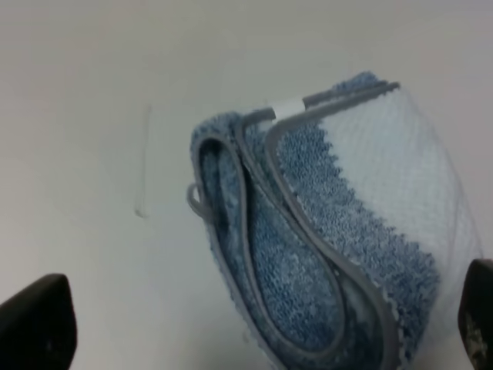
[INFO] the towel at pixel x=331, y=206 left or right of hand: right
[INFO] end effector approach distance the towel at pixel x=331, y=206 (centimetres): 13.7
